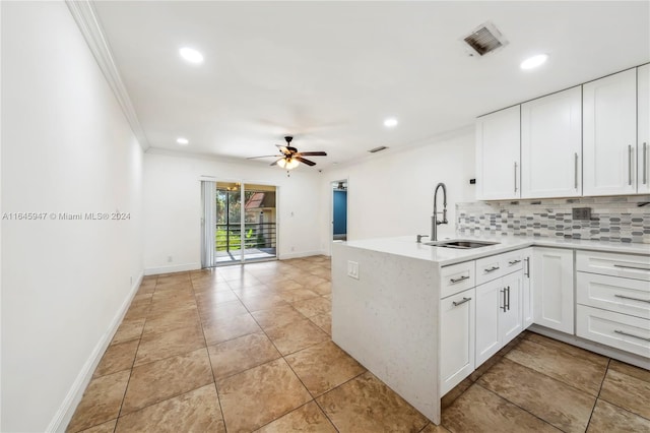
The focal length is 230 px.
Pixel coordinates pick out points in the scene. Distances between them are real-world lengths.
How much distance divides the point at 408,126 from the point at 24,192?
12.8 feet

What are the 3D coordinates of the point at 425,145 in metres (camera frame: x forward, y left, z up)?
(4.23, -1.81, 1.28)

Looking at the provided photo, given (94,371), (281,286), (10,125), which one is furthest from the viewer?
(281,286)

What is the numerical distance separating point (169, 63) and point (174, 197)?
358 cm

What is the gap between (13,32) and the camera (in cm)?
99

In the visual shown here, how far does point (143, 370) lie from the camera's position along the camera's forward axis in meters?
1.88

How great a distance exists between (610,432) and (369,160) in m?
4.87

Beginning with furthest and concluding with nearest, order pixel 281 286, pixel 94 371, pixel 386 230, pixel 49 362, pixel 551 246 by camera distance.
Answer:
pixel 386 230 > pixel 281 286 > pixel 551 246 > pixel 94 371 > pixel 49 362

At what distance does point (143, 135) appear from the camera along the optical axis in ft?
12.9

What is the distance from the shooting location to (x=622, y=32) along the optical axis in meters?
1.72

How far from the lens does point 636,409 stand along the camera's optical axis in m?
1.49

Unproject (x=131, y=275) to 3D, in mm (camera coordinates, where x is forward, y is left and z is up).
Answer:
(3373, 2801, -860)

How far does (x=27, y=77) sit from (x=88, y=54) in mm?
1010

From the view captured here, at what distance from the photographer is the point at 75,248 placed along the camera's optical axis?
5.14 feet

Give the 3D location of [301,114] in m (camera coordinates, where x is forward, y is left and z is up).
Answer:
(3.14, 0.32, 1.38)

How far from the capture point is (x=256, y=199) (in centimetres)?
656

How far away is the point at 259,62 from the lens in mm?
2074

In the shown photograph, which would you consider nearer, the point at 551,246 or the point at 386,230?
the point at 551,246

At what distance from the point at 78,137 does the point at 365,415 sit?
2644 mm

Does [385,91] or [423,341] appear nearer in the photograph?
[423,341]

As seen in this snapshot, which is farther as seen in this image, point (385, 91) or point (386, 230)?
point (386, 230)

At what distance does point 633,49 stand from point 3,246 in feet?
13.7

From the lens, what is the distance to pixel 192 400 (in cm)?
156
